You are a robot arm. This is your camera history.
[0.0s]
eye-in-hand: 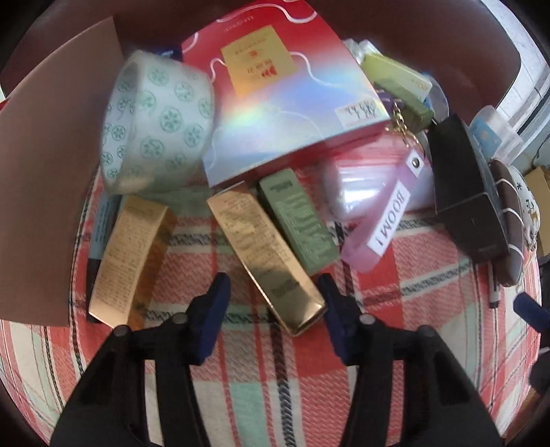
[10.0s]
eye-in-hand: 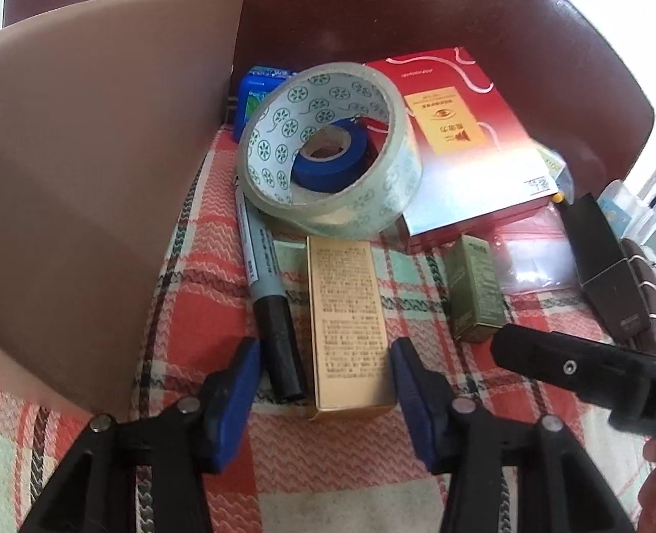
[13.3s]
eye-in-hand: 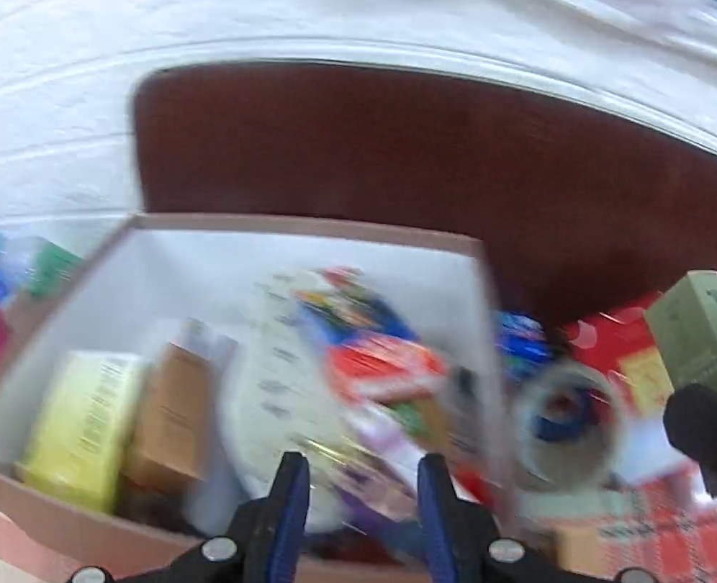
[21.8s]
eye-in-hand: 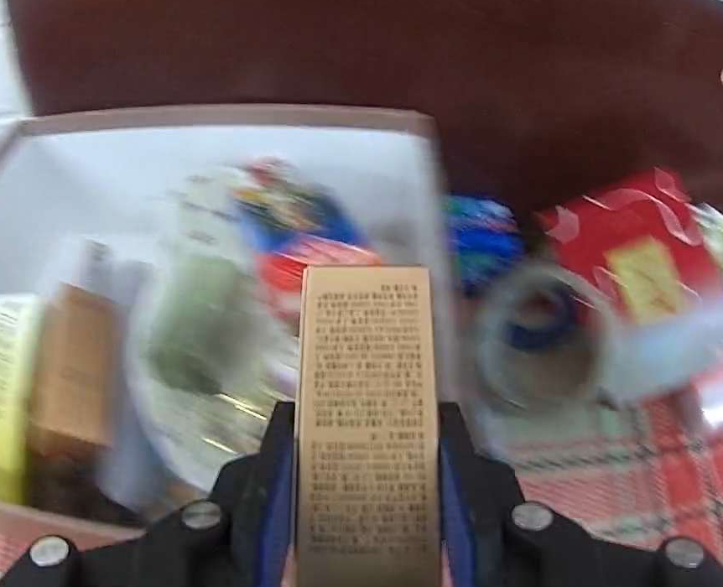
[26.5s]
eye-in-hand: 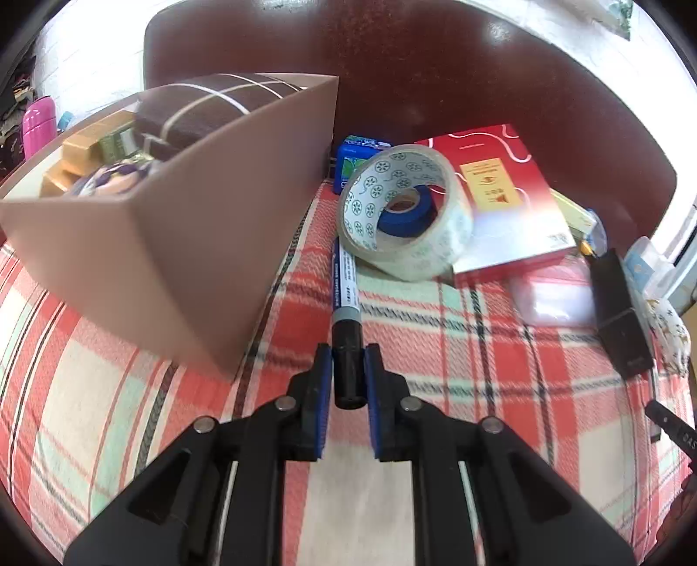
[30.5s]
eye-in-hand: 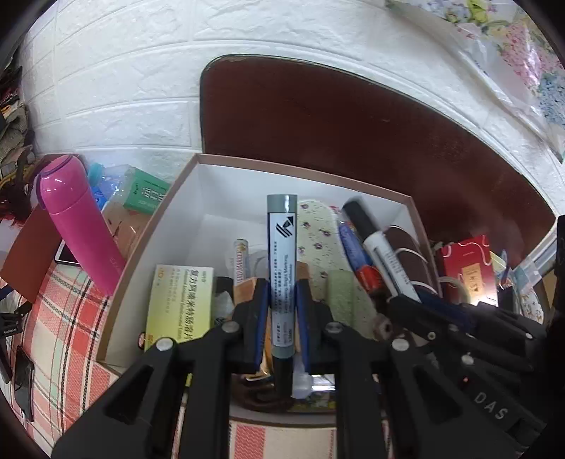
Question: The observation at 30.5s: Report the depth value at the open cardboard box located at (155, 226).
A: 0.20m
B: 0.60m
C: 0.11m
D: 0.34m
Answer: A

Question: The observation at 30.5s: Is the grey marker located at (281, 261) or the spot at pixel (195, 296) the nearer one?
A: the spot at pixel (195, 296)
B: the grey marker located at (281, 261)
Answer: B

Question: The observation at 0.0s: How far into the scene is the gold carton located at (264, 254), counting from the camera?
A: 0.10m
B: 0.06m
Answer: A

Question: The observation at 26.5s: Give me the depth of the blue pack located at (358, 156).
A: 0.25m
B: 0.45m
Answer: A

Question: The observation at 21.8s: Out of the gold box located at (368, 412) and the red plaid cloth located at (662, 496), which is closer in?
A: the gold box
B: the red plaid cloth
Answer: A

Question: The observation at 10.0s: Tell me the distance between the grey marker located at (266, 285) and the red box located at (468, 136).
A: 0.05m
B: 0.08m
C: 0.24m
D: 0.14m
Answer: D

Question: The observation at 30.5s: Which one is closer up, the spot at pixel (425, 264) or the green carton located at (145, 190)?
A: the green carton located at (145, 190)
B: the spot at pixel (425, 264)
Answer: B

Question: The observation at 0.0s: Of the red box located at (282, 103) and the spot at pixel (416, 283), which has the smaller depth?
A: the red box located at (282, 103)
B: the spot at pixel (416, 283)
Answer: A

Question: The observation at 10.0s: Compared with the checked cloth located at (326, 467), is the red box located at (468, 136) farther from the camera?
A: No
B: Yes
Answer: B

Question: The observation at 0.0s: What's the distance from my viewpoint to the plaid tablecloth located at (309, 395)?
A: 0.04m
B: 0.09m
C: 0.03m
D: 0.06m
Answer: B

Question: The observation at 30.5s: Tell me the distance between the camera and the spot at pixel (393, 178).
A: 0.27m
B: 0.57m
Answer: A

